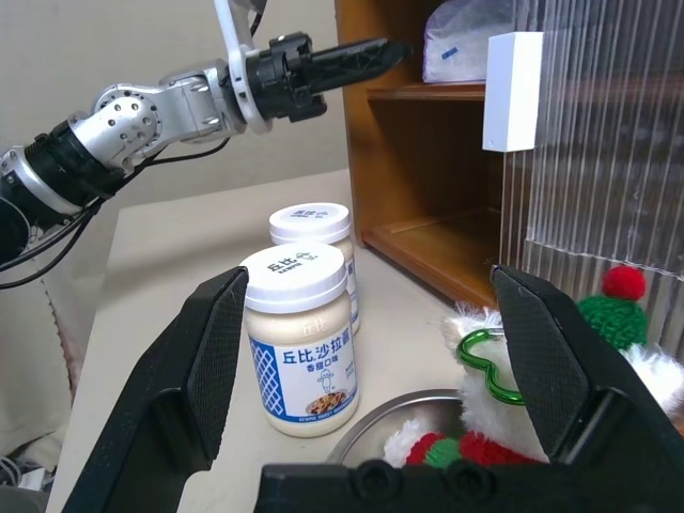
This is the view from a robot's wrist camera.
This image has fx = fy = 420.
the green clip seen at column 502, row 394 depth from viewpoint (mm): 130
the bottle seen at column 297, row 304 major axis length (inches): 4.2
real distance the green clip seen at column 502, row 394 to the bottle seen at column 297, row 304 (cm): 10.5
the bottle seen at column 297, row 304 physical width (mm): 54
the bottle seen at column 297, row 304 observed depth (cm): 20.5
